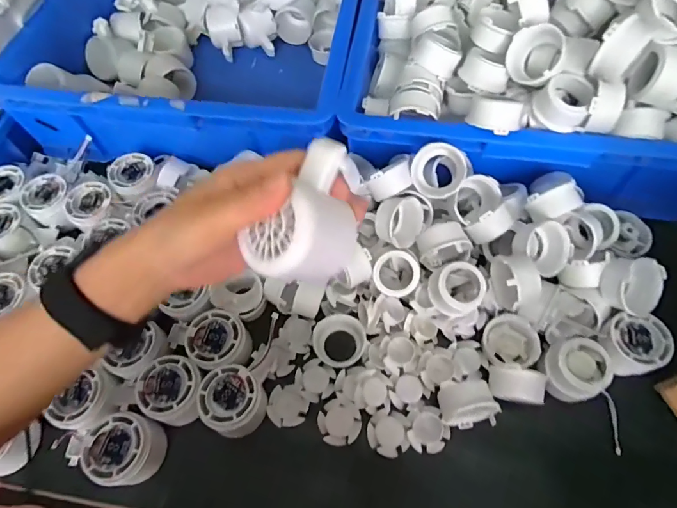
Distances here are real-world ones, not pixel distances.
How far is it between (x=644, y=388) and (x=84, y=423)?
1.721ft

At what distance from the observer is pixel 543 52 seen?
43.1cm

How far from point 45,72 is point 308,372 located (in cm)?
47.7

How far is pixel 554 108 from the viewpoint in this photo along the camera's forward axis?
409mm

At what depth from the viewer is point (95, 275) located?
26.4cm

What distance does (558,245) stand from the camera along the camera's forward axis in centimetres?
42.8

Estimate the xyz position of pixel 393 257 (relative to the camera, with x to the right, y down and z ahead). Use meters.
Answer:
(0.058, 0.004, 0.448)

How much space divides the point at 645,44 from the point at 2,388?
0.556 metres

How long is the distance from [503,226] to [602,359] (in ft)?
0.502

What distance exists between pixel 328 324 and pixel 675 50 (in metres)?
0.402

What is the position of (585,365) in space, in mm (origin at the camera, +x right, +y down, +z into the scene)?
(232, 105, 398)

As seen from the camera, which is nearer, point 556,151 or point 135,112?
point 556,151

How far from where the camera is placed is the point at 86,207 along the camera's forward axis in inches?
19.55

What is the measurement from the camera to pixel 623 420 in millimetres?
401

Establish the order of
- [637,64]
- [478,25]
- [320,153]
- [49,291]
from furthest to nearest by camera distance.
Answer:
[478,25], [637,64], [49,291], [320,153]

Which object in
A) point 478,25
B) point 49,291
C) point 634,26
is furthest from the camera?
point 478,25

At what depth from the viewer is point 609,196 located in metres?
0.477

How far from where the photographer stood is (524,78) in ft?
1.400

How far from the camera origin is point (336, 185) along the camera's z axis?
0.813 ft

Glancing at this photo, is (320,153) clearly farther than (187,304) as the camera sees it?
No

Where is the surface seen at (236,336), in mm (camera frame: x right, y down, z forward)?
(-100, 81, 418)

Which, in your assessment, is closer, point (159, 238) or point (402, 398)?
point (159, 238)

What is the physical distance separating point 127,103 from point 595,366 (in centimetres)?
54.8
